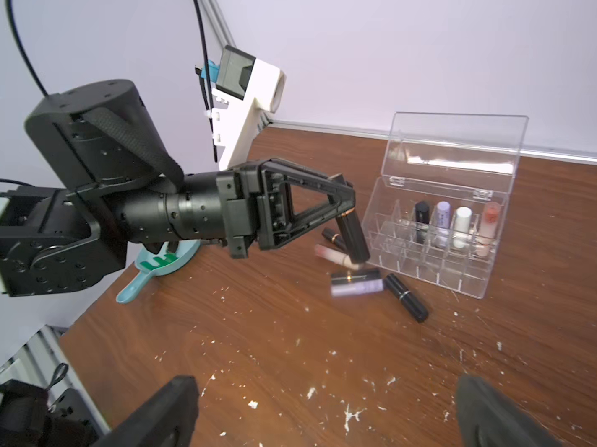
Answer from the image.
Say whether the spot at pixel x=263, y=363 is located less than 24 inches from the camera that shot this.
Yes
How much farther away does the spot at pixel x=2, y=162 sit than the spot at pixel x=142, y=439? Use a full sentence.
With the spot at pixel x=142, y=439 set to zero depth, the spot at pixel x=2, y=162 sits at 18.2 inches.
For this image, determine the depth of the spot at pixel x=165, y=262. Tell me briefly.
The depth of the spot at pixel x=165, y=262 is 24.4 inches.
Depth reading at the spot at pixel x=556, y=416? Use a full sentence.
From where the picture was taken, the spot at pixel x=556, y=416 is about 11.0 inches away.
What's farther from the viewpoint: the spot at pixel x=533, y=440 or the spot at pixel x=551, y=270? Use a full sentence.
Comparing how far the spot at pixel x=533, y=440 and the spot at pixel x=551, y=270 are from the camera, the farther is the spot at pixel x=551, y=270.
